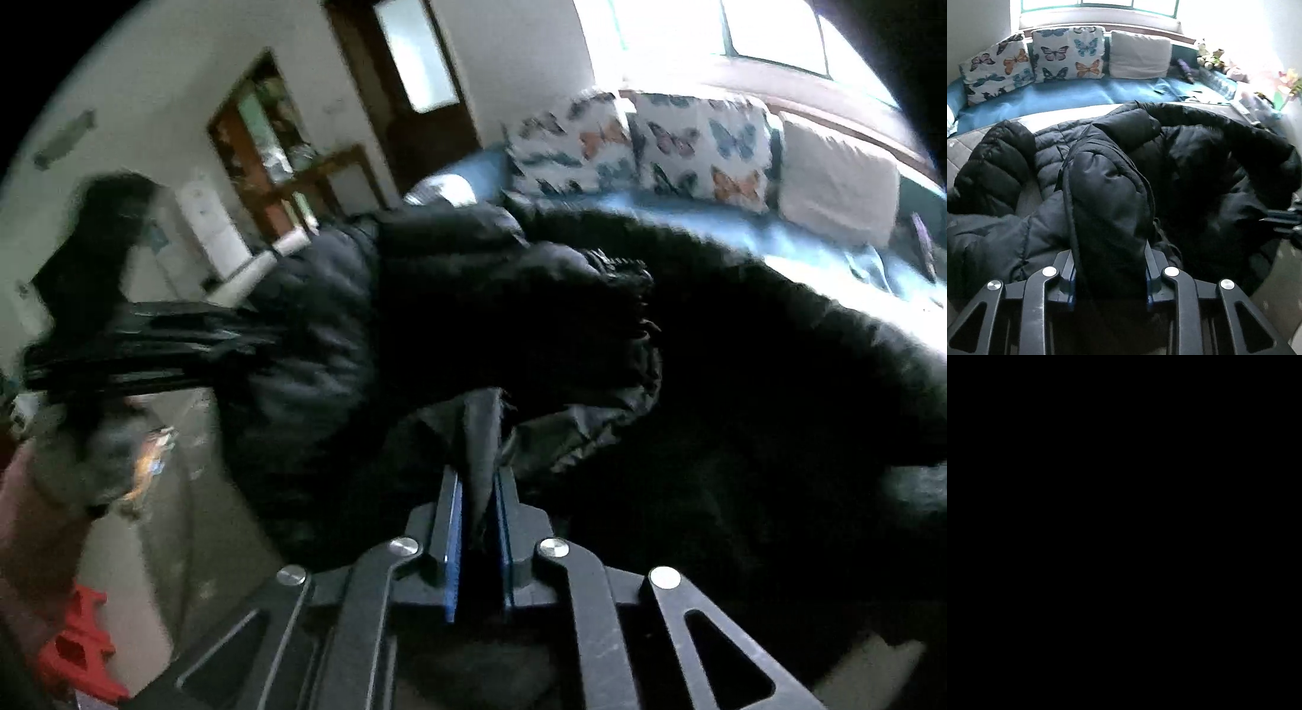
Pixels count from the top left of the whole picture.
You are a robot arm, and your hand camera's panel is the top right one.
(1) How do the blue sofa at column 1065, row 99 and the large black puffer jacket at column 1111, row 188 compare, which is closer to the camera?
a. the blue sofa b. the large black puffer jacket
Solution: b
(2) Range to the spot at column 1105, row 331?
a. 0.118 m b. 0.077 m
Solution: b
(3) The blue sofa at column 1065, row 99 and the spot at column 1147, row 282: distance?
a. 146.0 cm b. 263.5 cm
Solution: a
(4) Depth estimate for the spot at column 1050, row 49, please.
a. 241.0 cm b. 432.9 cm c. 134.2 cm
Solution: c
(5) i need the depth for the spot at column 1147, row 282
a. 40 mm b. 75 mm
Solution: b
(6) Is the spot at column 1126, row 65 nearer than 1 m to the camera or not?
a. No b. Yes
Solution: a
